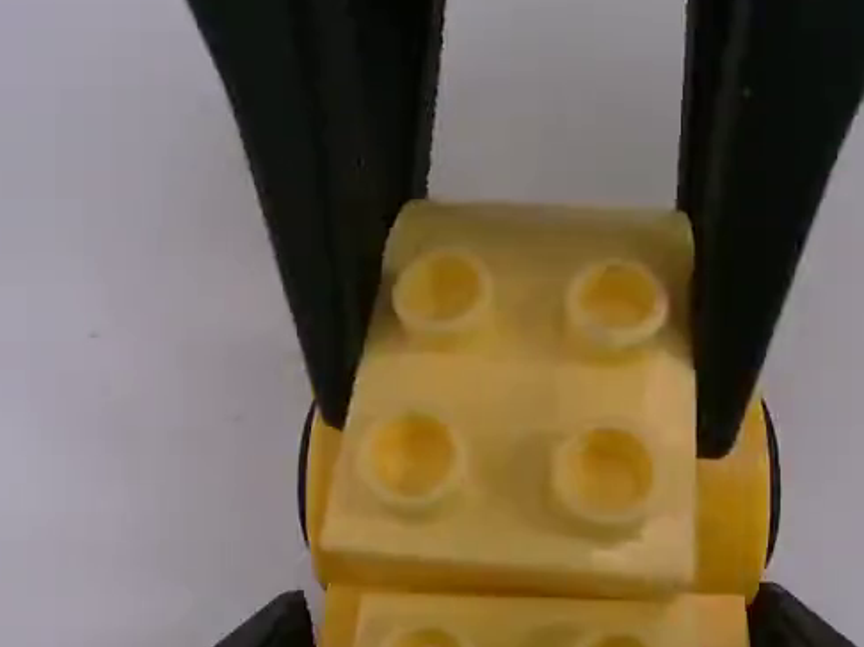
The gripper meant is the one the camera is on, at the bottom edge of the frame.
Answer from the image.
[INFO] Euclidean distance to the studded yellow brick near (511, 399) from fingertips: 44 mm
